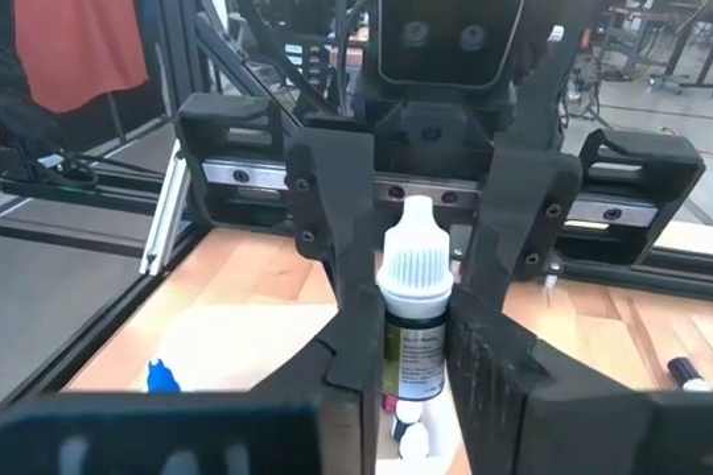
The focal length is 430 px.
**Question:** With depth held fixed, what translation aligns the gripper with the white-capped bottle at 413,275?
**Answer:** 0.002 meters left, then 0.016 meters up

